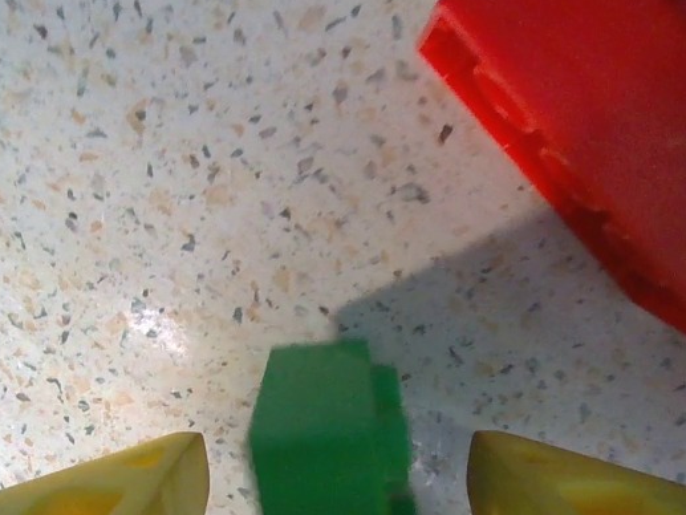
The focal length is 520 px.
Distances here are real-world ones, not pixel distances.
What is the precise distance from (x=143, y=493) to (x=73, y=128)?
0.068 m

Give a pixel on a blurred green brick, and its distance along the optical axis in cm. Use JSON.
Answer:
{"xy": [325, 486], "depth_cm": 6.7}

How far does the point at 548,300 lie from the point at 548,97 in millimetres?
49

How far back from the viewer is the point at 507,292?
0.101m

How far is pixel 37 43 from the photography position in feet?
0.310

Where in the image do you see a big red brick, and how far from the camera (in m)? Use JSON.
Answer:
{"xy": [620, 141], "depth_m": 0.064}

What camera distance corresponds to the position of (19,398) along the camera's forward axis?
11.1 centimetres

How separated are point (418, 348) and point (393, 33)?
0.194ft

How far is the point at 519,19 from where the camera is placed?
0.201 ft

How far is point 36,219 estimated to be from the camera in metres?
0.102

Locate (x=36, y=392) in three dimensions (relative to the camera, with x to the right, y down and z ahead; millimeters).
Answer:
(-67, 30, 111)

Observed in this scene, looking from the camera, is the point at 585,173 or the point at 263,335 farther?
the point at 263,335

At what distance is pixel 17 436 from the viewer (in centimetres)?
11.3

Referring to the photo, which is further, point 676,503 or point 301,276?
point 301,276

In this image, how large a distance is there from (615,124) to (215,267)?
0.237ft

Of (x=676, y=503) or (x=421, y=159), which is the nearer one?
(x=676, y=503)

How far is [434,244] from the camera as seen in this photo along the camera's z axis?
0.326 feet

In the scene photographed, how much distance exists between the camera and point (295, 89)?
0.094 m

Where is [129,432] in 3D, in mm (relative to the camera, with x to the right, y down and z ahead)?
(-47, 38, 112)
